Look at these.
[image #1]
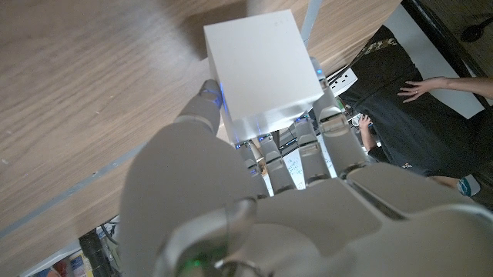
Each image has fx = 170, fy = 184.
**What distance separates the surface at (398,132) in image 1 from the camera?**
Approximately 1089mm.

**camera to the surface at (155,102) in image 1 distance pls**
Approximately 181mm.

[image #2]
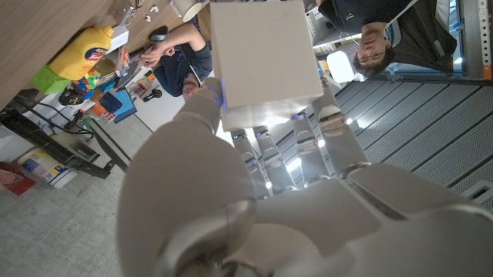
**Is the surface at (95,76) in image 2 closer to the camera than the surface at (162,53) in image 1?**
No.

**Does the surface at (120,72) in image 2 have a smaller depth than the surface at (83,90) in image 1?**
No.

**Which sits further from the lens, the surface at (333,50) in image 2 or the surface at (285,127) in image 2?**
The surface at (285,127) in image 2.

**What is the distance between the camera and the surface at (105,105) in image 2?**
Approximately 936mm.

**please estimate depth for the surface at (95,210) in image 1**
Approximately 372mm.

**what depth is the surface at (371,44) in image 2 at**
Approximately 1061mm.

